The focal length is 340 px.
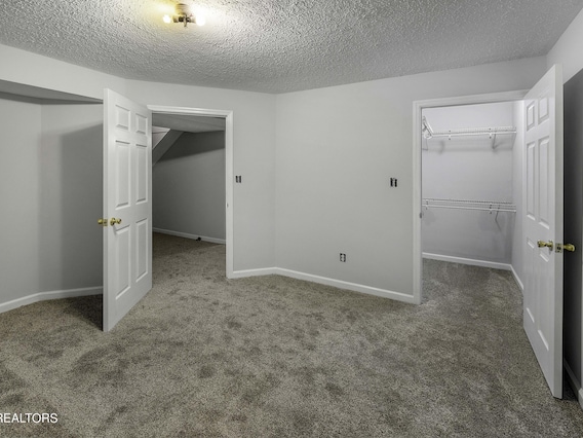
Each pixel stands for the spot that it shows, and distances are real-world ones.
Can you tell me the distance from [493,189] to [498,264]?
1.03 meters

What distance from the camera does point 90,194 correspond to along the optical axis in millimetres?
3553

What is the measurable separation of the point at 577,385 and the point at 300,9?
2.69m

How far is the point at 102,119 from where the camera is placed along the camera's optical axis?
3.52 meters

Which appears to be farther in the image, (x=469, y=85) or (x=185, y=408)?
(x=469, y=85)

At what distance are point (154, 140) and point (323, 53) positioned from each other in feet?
18.4

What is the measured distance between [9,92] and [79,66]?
2.07ft

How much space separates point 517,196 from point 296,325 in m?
3.26

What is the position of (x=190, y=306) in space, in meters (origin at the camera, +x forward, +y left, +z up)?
(3.21, 0.96, -0.83)

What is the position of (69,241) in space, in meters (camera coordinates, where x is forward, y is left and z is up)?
(3.52, 2.30, -0.23)

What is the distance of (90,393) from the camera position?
1907mm

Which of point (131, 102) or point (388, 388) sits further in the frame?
point (131, 102)

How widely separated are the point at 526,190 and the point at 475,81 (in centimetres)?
108

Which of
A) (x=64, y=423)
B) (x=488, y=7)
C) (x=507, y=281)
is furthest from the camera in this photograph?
(x=507, y=281)

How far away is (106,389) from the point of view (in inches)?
76.6

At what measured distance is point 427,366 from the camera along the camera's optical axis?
2181mm

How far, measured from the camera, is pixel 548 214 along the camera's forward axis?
1950 mm

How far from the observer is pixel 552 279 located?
188 centimetres

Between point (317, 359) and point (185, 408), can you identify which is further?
point (317, 359)

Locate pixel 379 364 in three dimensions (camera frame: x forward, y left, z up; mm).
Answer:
(2207, -576, -952)

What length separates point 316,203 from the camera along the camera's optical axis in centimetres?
394

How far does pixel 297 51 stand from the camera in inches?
108

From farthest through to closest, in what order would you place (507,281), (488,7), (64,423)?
(507,281)
(488,7)
(64,423)
